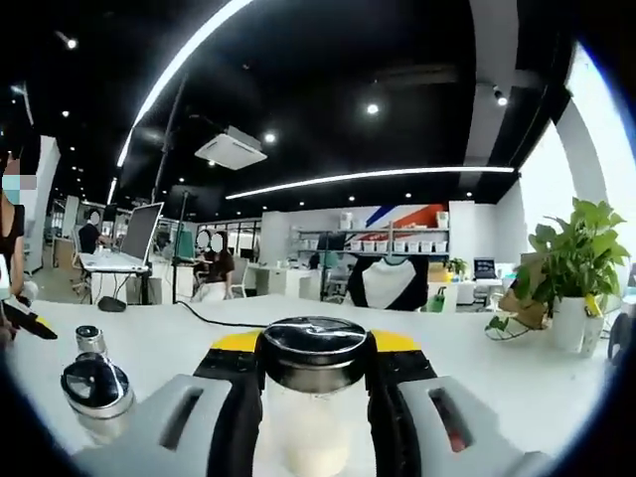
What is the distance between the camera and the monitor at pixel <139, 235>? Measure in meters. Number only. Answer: 0.602
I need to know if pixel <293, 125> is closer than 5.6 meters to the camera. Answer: yes
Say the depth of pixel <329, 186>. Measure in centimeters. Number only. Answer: 503.7
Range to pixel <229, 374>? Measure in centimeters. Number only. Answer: 5.9
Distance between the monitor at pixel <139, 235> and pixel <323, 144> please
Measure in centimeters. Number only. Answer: 321.7
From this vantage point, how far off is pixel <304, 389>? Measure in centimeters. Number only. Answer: 8.1
